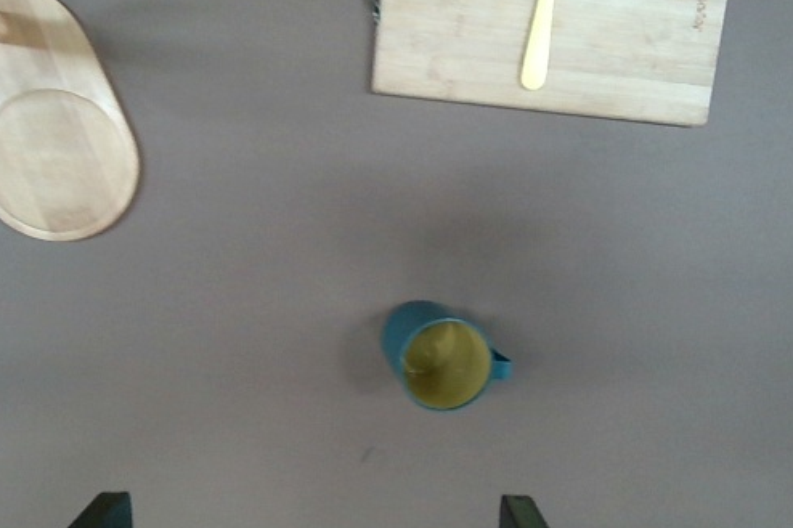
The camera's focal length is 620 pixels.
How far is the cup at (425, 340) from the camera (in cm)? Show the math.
Actual size: about 11.5 cm
Edges: (395, 309), (477, 396)
Size in pixels = sqrt((477 - 395)^2 + (396 - 309)^2) = 120 px
Depth = focal length * actual size / size in pixels = 620 * 11.5 / 120 = 59.4 cm
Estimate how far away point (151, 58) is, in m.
0.538
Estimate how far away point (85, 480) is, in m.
0.600
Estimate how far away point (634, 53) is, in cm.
58.0
